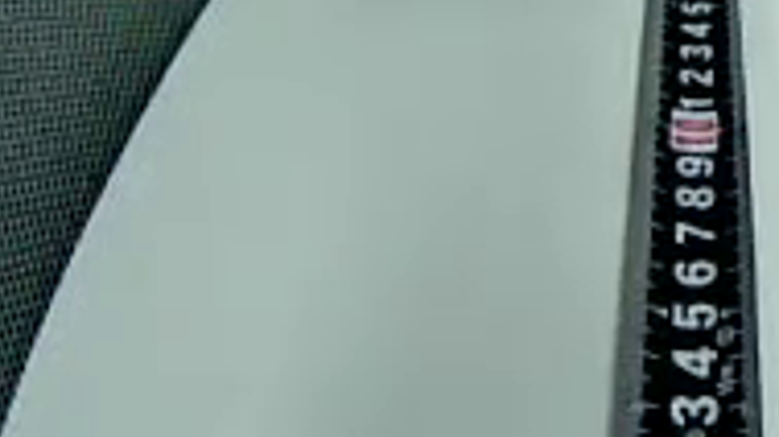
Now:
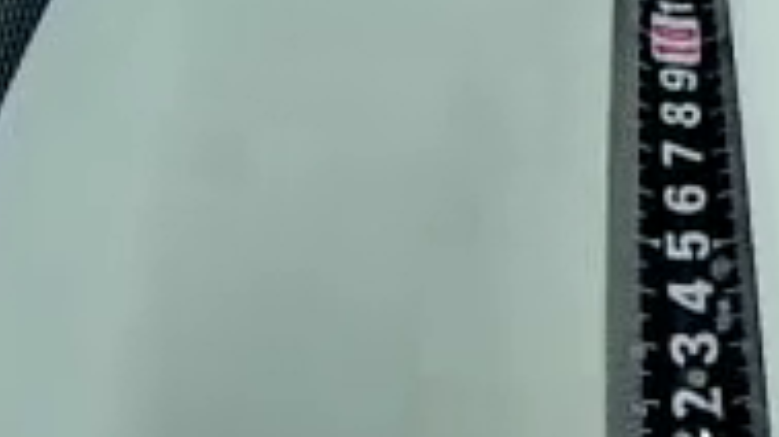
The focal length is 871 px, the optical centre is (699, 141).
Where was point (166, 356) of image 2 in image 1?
out of view
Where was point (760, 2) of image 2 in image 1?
out of view
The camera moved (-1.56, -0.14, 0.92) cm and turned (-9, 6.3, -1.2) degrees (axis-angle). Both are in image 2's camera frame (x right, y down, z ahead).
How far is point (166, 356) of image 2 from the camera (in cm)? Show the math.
Same point in image 1: out of view, so can't triangulate
Depth ≈ 15.0 cm
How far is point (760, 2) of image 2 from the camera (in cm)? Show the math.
Same point in image 1: out of view, so can't triangulate
Depth ≈ 20.1 cm
